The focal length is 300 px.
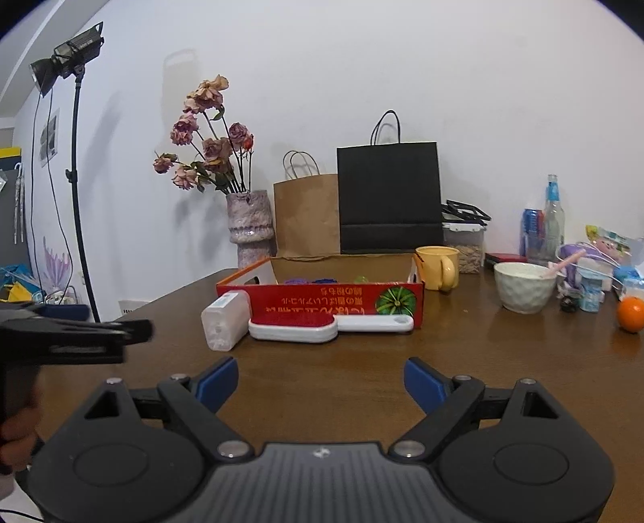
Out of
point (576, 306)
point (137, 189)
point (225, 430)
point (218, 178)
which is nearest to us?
point (225, 430)

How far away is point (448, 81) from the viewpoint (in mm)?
634

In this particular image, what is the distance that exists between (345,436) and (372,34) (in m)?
0.987

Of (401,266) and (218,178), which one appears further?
(218,178)

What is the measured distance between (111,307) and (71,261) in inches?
20.40

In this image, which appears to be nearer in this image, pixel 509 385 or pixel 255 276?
pixel 509 385

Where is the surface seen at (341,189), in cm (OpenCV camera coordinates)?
(4.6, -25.3, 72.2)

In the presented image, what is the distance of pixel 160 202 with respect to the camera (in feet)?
3.413

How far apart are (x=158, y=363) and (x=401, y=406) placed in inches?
12.89

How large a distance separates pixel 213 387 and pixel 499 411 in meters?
0.100

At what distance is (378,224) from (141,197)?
100.0 centimetres

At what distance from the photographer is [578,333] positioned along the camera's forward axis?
0.327m

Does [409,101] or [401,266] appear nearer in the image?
[401,266]

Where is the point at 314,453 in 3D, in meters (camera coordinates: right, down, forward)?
(-0.002, 0.034, 0.055)

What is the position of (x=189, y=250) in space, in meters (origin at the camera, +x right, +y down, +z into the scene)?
(-0.511, -0.154, 1.059)

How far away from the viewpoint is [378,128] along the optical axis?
2.424ft

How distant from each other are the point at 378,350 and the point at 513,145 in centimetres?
71.1

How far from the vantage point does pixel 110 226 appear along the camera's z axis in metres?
1.179

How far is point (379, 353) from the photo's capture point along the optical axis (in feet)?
1.210

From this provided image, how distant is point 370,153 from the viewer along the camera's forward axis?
674 millimetres

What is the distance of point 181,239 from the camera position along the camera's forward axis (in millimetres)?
1057

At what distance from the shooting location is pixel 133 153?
101.7cm

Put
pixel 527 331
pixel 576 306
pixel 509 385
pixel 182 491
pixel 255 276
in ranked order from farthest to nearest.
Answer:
pixel 255 276, pixel 576 306, pixel 527 331, pixel 509 385, pixel 182 491
